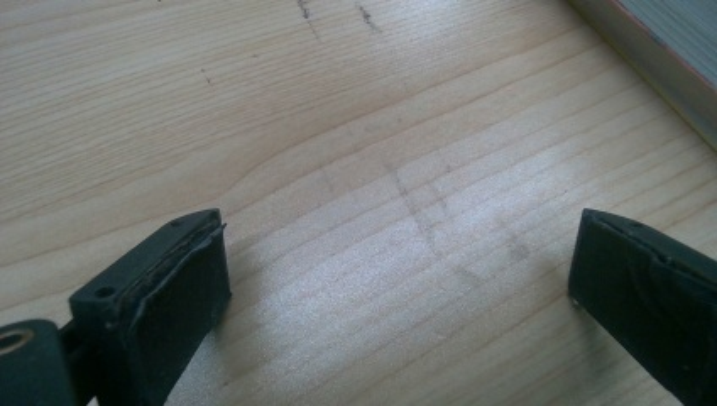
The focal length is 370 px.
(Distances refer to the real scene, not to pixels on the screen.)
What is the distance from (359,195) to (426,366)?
0.050 m

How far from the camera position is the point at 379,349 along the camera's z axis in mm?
93

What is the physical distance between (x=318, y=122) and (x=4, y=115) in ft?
0.353

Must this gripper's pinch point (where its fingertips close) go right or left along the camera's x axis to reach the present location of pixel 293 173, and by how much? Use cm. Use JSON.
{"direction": "left", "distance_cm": 3.0}

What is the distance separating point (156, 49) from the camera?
0.136m

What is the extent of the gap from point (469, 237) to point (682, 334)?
0.165ft

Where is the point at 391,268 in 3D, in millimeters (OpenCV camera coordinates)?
(9, 18, 101)

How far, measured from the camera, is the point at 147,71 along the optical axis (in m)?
0.131

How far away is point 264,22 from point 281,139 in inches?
2.16

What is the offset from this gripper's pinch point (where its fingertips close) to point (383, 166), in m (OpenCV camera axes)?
(-0.002, -0.019, 0.001)

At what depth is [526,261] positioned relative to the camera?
10.2 cm

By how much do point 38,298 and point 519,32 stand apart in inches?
7.01

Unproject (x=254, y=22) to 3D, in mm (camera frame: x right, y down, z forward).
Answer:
(-40, -70, 141)

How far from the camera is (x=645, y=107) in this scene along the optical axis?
0.123m

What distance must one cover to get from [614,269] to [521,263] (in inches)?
1.11

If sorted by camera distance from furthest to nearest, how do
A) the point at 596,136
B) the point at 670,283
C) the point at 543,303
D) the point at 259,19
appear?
the point at 259,19 > the point at 596,136 > the point at 543,303 > the point at 670,283

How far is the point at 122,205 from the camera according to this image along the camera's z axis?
0.110m

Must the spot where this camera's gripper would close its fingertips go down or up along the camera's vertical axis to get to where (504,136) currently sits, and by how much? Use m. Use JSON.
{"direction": "up", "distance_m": 0.029}

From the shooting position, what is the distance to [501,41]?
0.136 meters

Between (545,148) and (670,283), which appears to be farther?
(545,148)

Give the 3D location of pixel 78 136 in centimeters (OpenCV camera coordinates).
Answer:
(-9.3, -2.2, 12.1)

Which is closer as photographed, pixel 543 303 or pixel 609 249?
pixel 609 249

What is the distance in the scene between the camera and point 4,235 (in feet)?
0.351

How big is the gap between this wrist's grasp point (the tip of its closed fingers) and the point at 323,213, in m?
0.021

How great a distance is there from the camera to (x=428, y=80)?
0.420 ft

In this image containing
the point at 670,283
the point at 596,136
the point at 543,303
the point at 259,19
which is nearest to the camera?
the point at 670,283

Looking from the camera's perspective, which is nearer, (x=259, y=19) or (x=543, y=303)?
(x=543, y=303)
